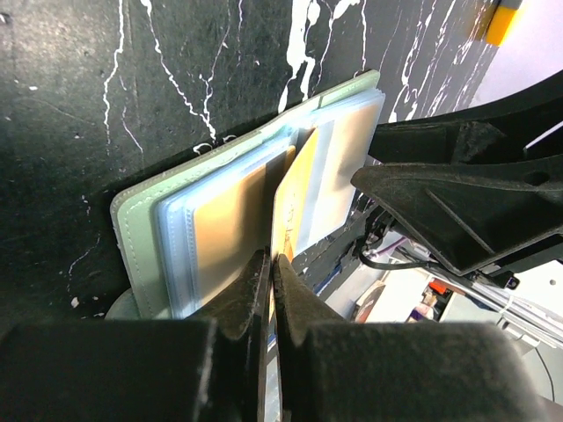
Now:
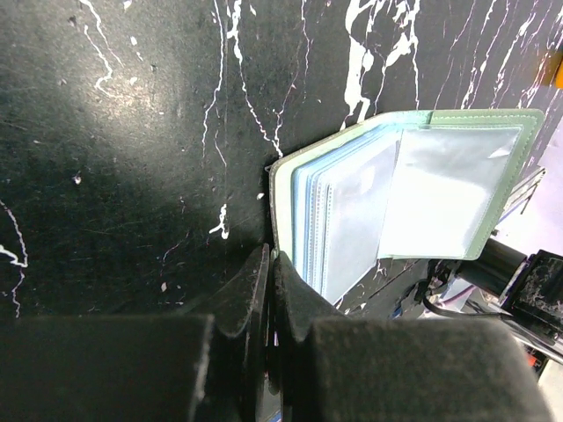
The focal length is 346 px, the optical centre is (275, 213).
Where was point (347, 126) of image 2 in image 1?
[290, 91]
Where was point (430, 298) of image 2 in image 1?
[366, 253]
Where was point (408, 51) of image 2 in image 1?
[357, 1]
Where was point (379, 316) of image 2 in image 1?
[319, 277]
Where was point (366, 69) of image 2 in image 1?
[311, 22]
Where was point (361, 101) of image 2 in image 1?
[305, 61]
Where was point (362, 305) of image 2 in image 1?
[305, 270]
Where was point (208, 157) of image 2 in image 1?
[116, 143]
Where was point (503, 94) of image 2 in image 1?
[443, 50]
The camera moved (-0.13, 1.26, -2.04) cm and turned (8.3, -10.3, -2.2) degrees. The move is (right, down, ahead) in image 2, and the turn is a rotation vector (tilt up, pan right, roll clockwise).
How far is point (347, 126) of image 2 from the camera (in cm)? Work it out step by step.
Match in image 1: (290, 91)
Lens distortion: small
With the camera's turn undone = (290, 91) rotated by (-8.3, 10.3, 2.2) degrees = (355, 145)
Disparity in y = 145 - 126 = 19 px
Pixels from centre = 145 - 213 = -68 px
Depth = (focal length * move down - pixels from centre * move ahead) / disparity = (346 * 1.26 - (-68) * (-2.04)) / 19 = (435.96 - 138.72) / 19 = 297.24 / 19 = 15.6 cm
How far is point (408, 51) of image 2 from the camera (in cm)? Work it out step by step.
Match in image 1: (357, 1)
Lens distortion: small
With the camera's turn undone = (357, 1) rotated by (-8.3, 10.3, 2.2) degrees = (425, 59)
Disparity in x = 425 - 408 = 17 px
Pixels from centre = 425 - 275 = 150 px
Depth = (focal length * move right - pixels from centre * move ahead) / disparity = (346 * (-0.13) - 150 * (-2.04)) / 17 = (-44.98 - (-306)) / 17 = 261.02 / 17 = 15.4 cm
